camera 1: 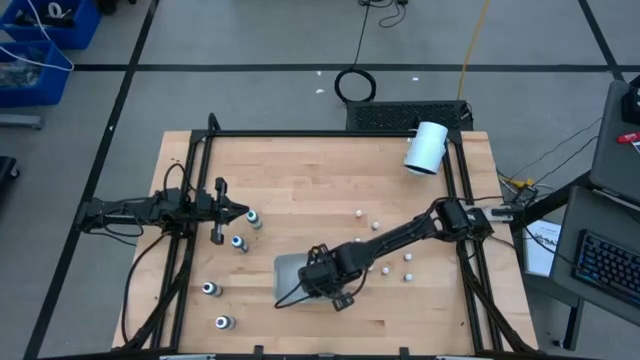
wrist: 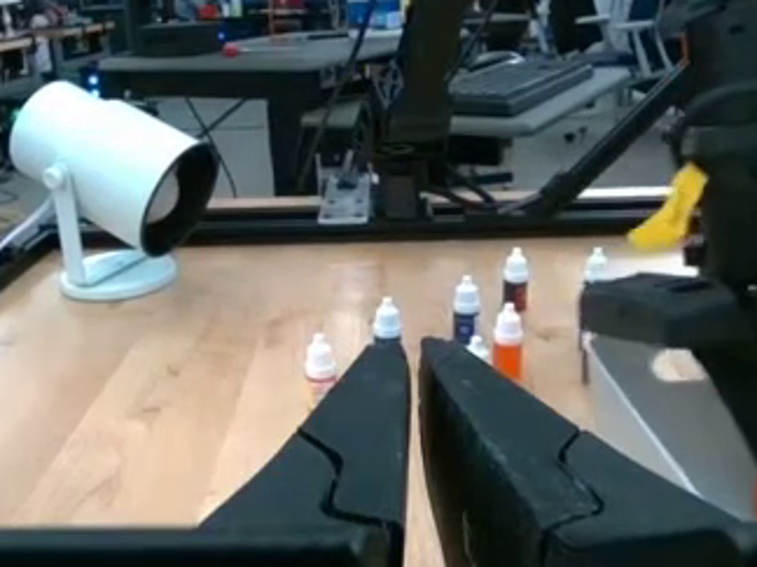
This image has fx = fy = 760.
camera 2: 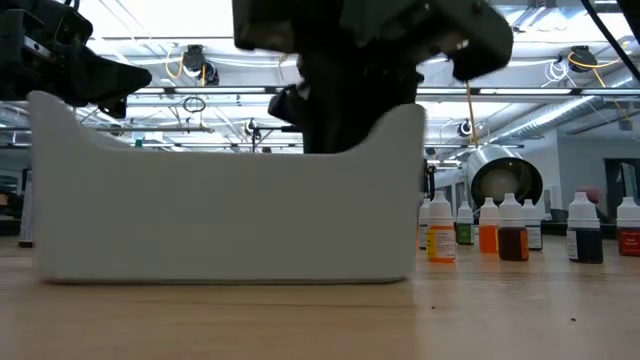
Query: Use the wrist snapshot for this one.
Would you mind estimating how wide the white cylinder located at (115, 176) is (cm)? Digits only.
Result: 15.4
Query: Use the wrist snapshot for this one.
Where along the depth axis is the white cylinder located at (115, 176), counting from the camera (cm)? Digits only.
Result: 58.5
